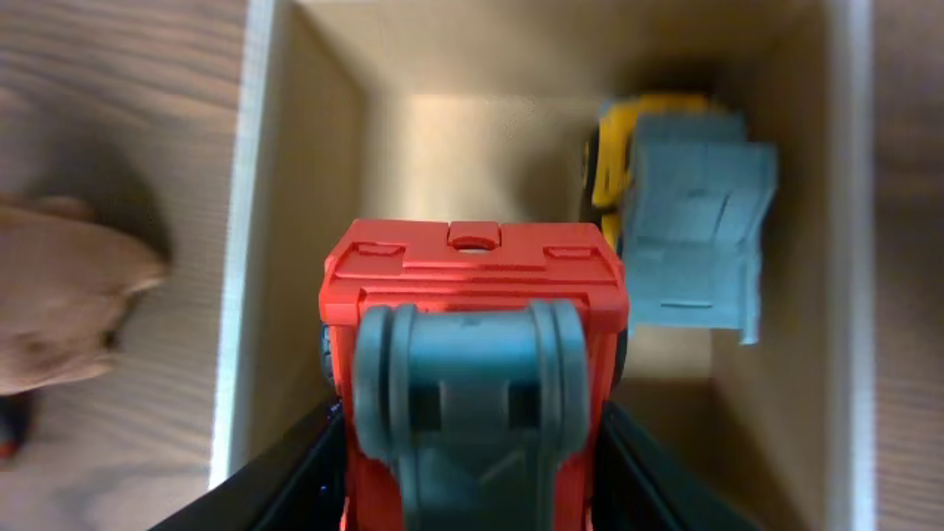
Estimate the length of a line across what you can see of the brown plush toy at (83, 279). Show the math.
Real span ≈ 9.3 cm
Endpoints: (83, 204), (83, 378)
Apparent span = 378 - 204 = 174 px
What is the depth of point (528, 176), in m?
0.24
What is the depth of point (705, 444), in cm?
22.3
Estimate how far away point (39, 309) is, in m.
0.21
